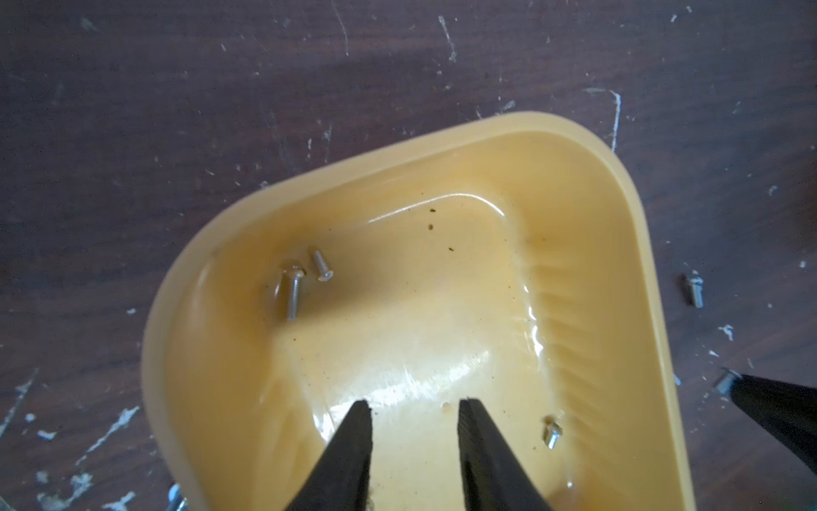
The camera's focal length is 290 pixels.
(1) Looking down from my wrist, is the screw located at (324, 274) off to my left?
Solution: Yes.
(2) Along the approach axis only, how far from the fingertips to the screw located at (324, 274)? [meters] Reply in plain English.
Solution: Depth-wise, along the approach, the screw located at (324, 274) lies in front of the fingers by 0.058 m.
